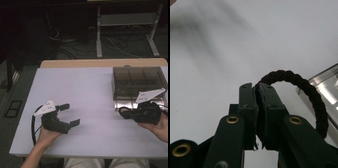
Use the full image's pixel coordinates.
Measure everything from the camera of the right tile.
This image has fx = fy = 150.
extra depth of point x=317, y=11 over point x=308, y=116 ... 11.0 cm
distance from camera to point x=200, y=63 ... 26.6 cm
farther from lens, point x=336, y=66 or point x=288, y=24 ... point x=288, y=24
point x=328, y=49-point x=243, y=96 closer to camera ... point x=243, y=96
